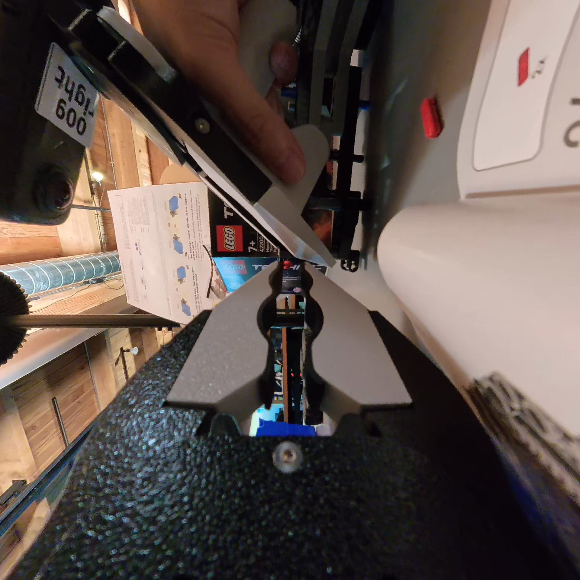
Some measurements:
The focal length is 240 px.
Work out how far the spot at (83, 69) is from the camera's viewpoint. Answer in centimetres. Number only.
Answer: 11.4
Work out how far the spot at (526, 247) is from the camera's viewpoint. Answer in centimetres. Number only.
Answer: 3.6
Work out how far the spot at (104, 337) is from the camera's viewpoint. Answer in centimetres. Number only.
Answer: 339.9
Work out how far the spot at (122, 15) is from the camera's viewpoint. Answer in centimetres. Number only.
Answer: 373.2
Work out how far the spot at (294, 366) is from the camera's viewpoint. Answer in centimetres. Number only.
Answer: 203.0
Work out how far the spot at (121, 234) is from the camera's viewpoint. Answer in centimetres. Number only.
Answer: 58.8
